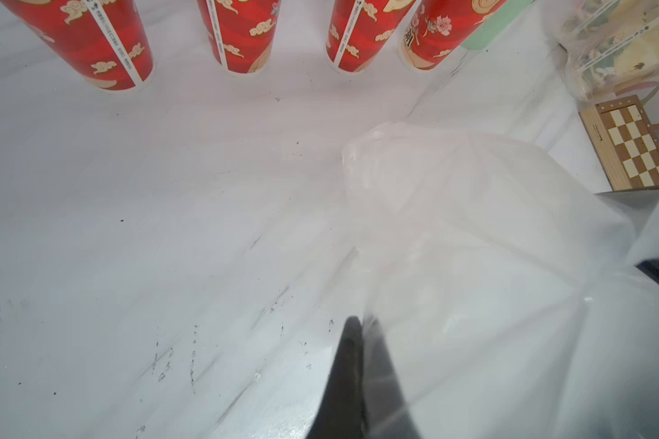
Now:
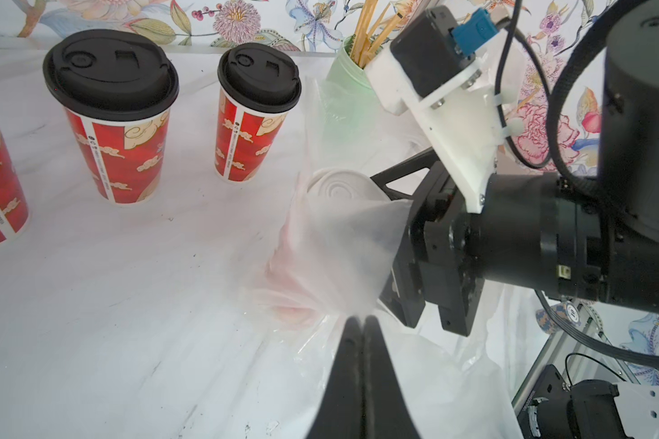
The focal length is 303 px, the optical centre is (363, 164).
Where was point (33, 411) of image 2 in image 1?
[158, 248]
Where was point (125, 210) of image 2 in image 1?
[237, 81]
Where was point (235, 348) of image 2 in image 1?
[328, 246]
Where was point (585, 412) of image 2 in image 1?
moved
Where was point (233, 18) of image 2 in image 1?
out of view
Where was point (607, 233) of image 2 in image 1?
moved
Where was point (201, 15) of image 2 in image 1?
out of view
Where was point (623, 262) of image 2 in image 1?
moved
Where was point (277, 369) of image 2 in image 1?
[365, 278]
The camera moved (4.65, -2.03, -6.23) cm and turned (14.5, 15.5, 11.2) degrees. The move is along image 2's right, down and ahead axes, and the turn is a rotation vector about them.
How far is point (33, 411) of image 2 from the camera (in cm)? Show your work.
Same point in image 1: (158, 248)
Lens distortion: small, but non-square pixels can throw off triangulation
Estimated depth ≈ 24.4 cm
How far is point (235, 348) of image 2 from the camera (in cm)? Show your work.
Same point in image 1: (328, 246)
Lens distortion: small, but non-square pixels can throw off triangulation
Estimated depth ≈ 32.9 cm
